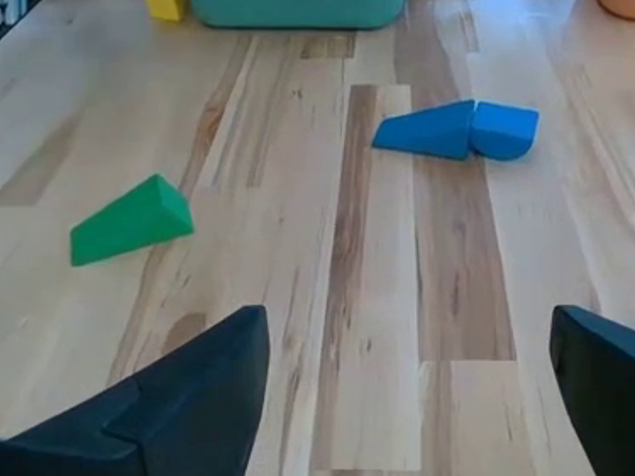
Question: Is pixel 417,380 at less than 300 millimeters from the camera? Write 1 for yes and 0 for no.
Answer: 1

Question: If I drew a straight line from pixel 563,436 to pixel 524,131, how long would it be? (Unit: mm)
Answer: 178 millimeters

Question: Between pixel 456,60 and pixel 524,131, what's closest to the camera?
Answer: Pixel 524,131

Question: Nearer to camera: pixel 48,302, or pixel 134,405?
Answer: Pixel 134,405

Question: Camera-to-pixel 342,66 range? (Unit: mm)
Answer: 422 millimeters

Question: Give me the range from the camera to pixel 563,436. (Unit: mm)
Answer: 212 millimeters

